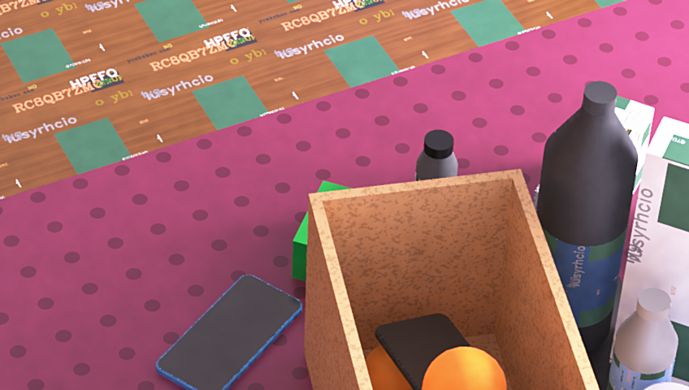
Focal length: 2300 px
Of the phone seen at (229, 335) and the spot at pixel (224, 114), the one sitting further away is the spot at pixel (224, 114).
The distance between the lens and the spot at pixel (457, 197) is 2.13 m.
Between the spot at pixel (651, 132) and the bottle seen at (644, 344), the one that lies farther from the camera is the spot at pixel (651, 132).
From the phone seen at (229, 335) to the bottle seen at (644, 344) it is 0.42 m.
